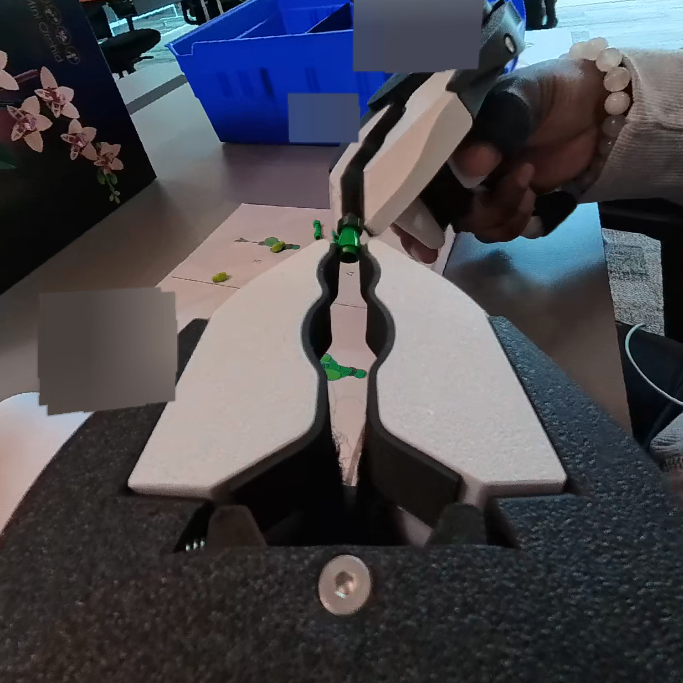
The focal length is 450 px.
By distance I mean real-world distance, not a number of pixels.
Query: Any idea how far pixel (382, 485) is from pixel (651, 373)?
Result: Estimated: 30.2 centimetres.
Query: Any idea how far pixel (419, 244) is from pixel (586, 131)?
Result: Estimated: 11.1 centimetres.
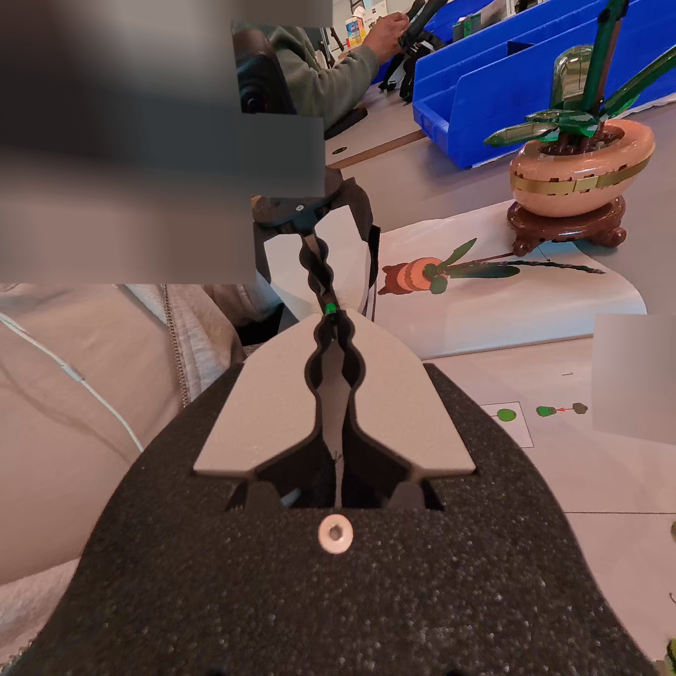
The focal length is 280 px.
Query: Any idea how far pixel (569, 158) is from pixel (189, 629)?
Result: Estimated: 28.4 centimetres.
Query: Any idea how far pixel (35, 430) is from pixel (475, 535)?
Result: Estimated: 20.6 centimetres.
